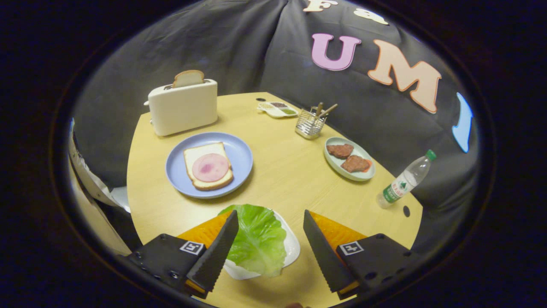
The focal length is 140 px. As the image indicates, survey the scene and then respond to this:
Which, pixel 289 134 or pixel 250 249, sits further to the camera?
pixel 289 134

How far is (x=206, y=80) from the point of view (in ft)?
1.15

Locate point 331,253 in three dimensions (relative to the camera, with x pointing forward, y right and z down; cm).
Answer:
(6.5, 3.4, 6.9)

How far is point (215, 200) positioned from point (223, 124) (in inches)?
12.73

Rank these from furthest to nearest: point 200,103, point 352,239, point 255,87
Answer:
point 255,87
point 200,103
point 352,239

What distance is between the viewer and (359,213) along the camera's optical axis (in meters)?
0.29

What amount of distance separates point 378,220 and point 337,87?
0.67 m

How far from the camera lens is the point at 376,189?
0.36 meters

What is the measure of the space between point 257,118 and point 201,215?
1.490 ft

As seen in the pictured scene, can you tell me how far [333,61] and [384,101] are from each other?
337 millimetres

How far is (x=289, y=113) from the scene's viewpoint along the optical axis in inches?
23.59

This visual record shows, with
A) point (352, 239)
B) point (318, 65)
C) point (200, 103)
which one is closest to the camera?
point (352, 239)

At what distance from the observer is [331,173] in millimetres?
384

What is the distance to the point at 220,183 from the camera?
10.36 inches

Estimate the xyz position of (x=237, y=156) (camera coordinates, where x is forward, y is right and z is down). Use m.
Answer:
(0.340, -0.098, -0.008)

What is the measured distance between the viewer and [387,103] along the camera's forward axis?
0.41 m

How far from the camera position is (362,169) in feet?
1.31

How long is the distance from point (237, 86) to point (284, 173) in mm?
869

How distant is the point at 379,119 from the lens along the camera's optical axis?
48.2cm

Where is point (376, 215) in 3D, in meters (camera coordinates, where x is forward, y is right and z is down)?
(0.289, 0.279, 0.180)

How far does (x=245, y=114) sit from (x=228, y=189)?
1.333 feet

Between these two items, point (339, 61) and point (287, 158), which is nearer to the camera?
point (287, 158)

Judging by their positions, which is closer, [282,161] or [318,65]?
[282,161]
